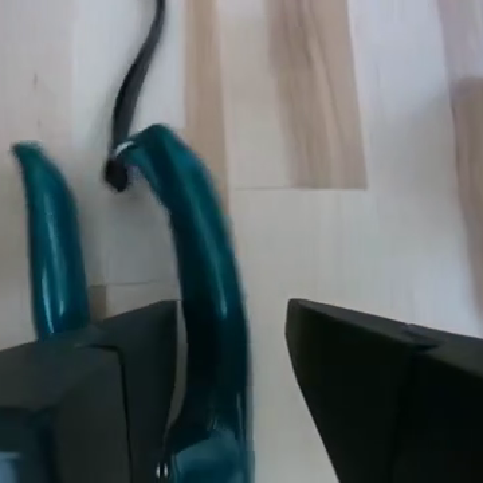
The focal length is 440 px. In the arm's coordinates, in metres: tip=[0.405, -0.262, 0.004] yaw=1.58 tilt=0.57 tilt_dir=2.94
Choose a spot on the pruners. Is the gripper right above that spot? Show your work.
Pruners: at (199, 269)
Spot straight below the gripper: (235, 321)
Gap right in the picture ≈ -0.009 m
Gap up in the picture ≈ 0.013 m
Picture right, in the arm's axes = (cos(yaw), sin(yaw)) = (cos(1.58), sin(1.58)) = (-0.009, 1.000)
Picture up, in the arm's axes = (-sin(yaw), cos(yaw)) = (-1.000, -0.009)
Move = gap right × picture right + gap up × picture up = -0.009 × (-0.009, 1.000) + 0.013 × (-1.000, -0.009) = (-0.013, -0.009) m
New position = tip + move = (0.405, -0.262) + (-0.013, -0.009) = (0.392, -0.271) m
Distance to move = √((-0.013)² + (-0.009)²) = 0.016 m
Lined up (within 0.02 m)? 0.016 < 0.02, so yes
